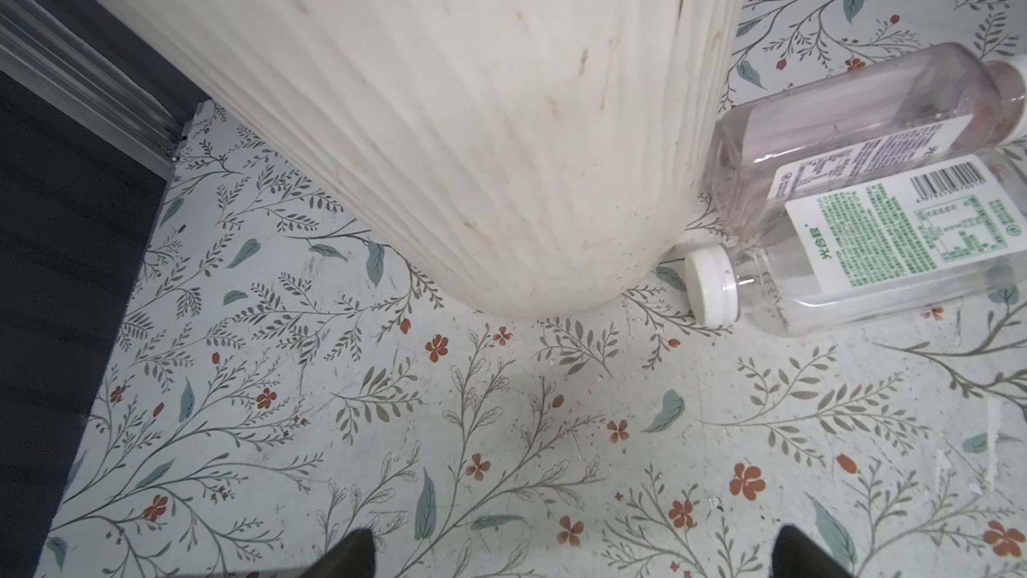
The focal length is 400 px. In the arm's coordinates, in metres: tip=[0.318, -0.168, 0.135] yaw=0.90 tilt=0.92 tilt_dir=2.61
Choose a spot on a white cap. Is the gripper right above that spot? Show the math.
White cap: pixel (711, 280)
Where the gripper would land: (615, 534)
Offset right in the picture ≈ 0.058 m
Offset up in the picture ≈ 0.107 m
Picture right, in the arm's axes = (cos(yaw), sin(yaw)) = (cos(0.90), sin(0.90)) = (0.622, 0.783)
Picture up, in the arm's axes = (-sin(yaw), cos(yaw)) = (-0.783, 0.622)
Move = offset right × picture right + offset up × picture up = 0.058 × (0.622, 0.783) + 0.107 × (-0.783, 0.622) = (-0.048, 0.112) m
Goal = tip + move = (0.318, -0.168) + (-0.048, 0.112) = (0.270, -0.056) m
Distance to move = √((-0.048)² + 0.112²) = 0.122 m
Lined up (within 0.02 m)? 0.122 ≥ 0.02, so no
